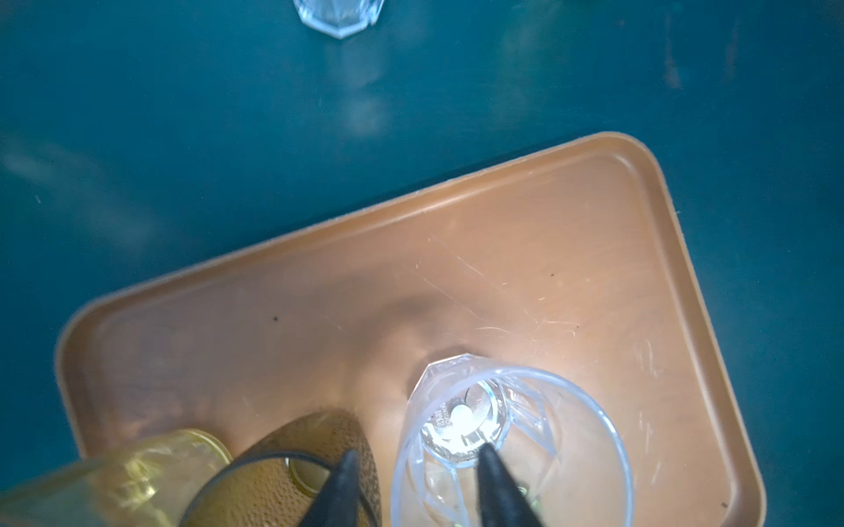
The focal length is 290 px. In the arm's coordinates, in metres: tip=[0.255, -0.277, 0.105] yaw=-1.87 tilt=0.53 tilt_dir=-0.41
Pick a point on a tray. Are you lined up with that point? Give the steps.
Tray: at (529, 264)
Going straight down, the gripper lands at: (402, 389)
Offset right in the image: about 0.083 m
Offset up in the image: about 0.073 m
Image right, in the arm's axes = (cos(yaw), sin(yaw)) = (cos(-1.87), sin(-1.87)) = (-0.295, -0.956)
Image up, in the arm's axes = (-sin(yaw), cos(yaw)) = (0.956, -0.295)
Move = offset right * image right + offset up * image up = 0.083 * (-0.295, -0.956) + 0.073 * (0.956, -0.295) = (0.045, -0.101) m
Goal = tip + move = (0.255, -0.277) + (0.045, -0.101) = (0.300, -0.378) m
Distance to move = sqrt(0.045^2 + (-0.101)^2) = 0.111 m
Lined up (within 0.02 m)? 0.111 >= 0.02, so no
